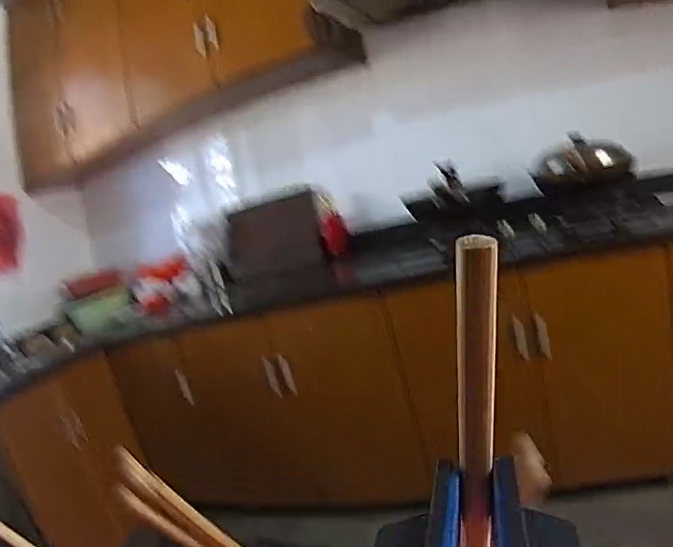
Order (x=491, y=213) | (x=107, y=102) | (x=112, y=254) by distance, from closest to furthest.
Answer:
(x=491, y=213)
(x=107, y=102)
(x=112, y=254)

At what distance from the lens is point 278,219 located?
85.35 inches

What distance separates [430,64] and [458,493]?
6.453 ft

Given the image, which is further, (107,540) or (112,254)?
(112,254)

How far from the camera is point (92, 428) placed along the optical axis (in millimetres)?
1854

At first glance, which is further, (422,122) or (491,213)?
(422,122)

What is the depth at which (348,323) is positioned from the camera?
156.0cm

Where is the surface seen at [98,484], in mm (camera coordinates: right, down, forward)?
(-901, 713, 1801)

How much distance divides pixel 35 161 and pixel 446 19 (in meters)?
1.85

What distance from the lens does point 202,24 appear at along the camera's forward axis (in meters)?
1.80

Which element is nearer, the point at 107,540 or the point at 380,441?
the point at 380,441

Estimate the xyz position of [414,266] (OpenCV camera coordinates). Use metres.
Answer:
(0.213, -0.020, 1.536)

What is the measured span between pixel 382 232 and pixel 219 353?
0.73m

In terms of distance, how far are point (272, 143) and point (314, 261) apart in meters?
0.51

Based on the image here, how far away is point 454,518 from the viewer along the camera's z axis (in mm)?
90

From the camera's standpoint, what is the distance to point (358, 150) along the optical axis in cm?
204.4

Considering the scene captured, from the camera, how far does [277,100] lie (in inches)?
84.60

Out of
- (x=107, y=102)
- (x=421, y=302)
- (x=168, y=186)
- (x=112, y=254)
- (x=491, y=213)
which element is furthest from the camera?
(x=112, y=254)

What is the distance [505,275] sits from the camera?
4.474ft

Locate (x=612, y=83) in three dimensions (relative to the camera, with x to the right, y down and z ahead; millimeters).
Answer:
(886, -669, 1645)

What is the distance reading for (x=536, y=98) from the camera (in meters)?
1.76

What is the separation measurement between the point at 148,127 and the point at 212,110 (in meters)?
0.26

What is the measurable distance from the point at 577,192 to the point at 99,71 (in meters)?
1.84
